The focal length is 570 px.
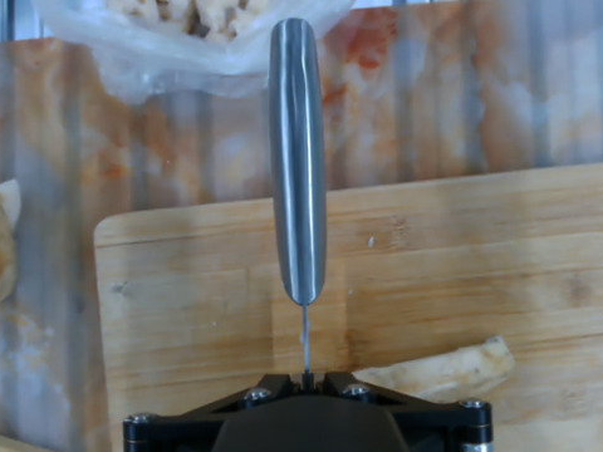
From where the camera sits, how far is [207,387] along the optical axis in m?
0.321

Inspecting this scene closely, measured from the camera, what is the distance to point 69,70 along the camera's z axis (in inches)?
13.92

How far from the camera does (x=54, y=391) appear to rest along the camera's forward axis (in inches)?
13.46

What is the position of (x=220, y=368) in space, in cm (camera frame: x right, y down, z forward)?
(-4.6, 8.1, 32.1)

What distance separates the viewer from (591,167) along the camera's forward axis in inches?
12.59

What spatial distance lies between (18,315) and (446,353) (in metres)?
0.252

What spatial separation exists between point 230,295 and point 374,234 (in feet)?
0.294

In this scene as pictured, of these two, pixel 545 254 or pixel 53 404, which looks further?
pixel 53 404

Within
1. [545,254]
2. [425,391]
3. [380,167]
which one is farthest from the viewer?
[380,167]

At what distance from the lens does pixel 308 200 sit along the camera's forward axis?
0.164 m

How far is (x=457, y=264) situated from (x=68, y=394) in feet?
0.793

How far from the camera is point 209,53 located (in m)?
0.310

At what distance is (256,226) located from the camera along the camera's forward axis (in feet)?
1.068

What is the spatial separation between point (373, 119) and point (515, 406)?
18.3 centimetres

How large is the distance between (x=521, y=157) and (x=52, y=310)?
0.971ft

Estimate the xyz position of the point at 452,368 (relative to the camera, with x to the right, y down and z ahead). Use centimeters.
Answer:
(7.9, 7.4, 29.4)

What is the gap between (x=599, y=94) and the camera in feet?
1.108

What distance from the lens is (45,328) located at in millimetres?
344

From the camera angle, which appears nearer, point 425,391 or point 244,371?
point 425,391

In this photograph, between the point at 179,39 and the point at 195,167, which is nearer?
the point at 179,39

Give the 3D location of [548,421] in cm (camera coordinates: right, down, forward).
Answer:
(13.6, 10.8, 31.1)

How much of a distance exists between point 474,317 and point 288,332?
10.5 cm

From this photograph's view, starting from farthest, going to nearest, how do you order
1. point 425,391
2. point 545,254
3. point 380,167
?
point 380,167 > point 545,254 > point 425,391
